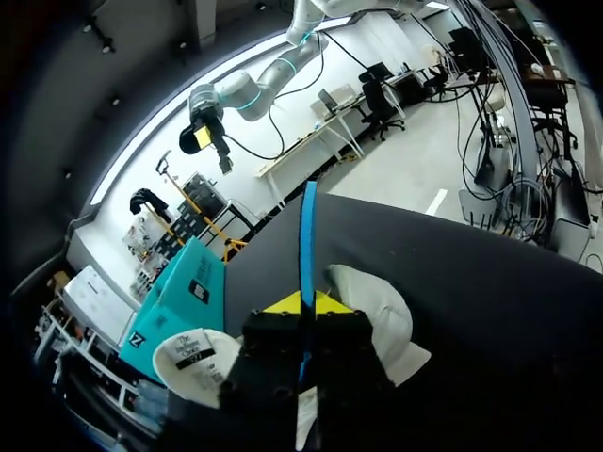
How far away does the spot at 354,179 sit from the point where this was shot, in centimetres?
246
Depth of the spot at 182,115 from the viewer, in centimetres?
232
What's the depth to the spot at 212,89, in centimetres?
43
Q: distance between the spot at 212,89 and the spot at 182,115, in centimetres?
283
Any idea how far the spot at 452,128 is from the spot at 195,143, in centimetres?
266
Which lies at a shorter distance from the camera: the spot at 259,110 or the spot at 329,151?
spot at 259,110
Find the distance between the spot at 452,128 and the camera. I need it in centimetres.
174
